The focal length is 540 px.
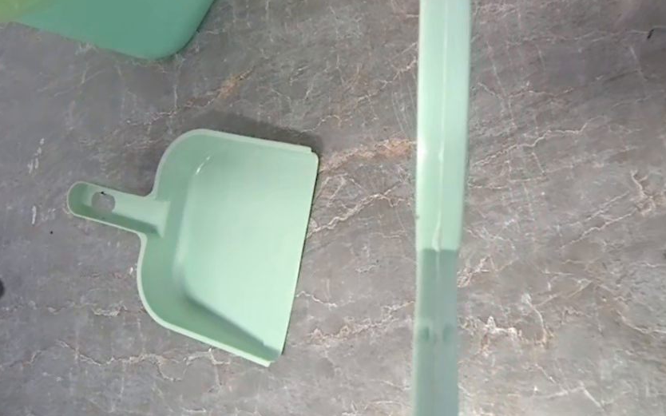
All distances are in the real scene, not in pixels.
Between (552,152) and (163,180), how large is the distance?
31.9 centimetres

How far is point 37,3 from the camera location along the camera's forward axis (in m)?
0.381

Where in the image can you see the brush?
(445,89)

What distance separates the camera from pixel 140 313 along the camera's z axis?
0.490 m

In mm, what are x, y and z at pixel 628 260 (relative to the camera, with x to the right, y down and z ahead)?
(157, 26, 264)

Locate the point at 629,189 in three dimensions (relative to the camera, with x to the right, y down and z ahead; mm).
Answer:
(160, -9, 265)

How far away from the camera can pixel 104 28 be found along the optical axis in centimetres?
43.0

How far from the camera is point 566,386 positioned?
0.279 meters

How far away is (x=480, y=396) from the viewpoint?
308mm

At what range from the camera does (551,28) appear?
0.969 ft

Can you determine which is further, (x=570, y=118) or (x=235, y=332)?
(x=235, y=332)

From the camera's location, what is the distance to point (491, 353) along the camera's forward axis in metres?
0.305

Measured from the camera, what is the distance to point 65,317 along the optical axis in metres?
0.551

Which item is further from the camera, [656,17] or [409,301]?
[409,301]

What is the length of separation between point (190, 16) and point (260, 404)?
29.1cm

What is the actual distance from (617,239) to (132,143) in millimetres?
416

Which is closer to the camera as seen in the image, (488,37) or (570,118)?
(570,118)

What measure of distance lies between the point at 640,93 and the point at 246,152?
0.285 meters
